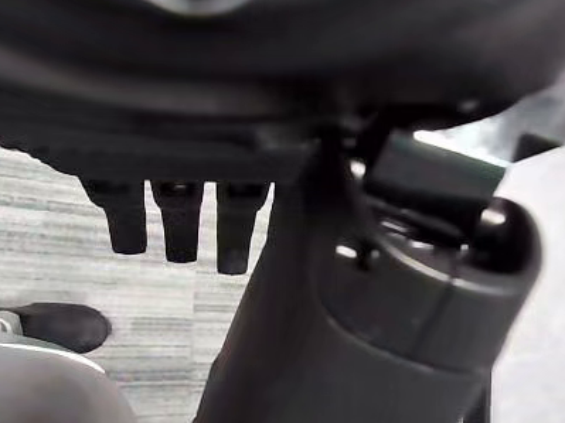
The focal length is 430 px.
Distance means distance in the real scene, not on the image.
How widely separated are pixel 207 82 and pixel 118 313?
61.9cm

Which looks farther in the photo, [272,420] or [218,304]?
[218,304]

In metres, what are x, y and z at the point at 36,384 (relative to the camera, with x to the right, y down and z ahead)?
(-0.093, 0.066, 0.145)

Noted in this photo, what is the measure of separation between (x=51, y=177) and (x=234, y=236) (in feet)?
1.853

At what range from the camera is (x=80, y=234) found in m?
0.598

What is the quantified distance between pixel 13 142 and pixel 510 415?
967 millimetres

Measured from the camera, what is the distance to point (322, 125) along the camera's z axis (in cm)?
5.9

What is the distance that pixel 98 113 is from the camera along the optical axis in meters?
0.056

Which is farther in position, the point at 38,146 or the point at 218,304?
the point at 218,304

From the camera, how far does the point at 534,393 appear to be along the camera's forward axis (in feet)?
2.542

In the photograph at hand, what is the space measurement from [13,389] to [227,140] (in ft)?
0.467

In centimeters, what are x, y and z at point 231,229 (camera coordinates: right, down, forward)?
(-1.6, 0.6, 13.4)

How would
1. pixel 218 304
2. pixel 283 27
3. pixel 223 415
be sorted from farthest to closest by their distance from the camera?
pixel 218 304 > pixel 223 415 > pixel 283 27

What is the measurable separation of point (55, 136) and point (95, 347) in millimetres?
604

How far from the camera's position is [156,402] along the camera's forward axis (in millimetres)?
600

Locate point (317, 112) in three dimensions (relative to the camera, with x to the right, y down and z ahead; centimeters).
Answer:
(0.4, -1.2, 5.7)

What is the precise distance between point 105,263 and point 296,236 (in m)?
0.608

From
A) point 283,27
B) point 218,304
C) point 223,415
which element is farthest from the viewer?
point 218,304

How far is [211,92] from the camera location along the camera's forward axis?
0.054 meters

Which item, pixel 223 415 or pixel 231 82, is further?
pixel 223 415

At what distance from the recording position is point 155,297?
63.0 centimetres

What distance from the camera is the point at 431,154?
5.6 centimetres

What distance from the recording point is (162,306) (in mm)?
632
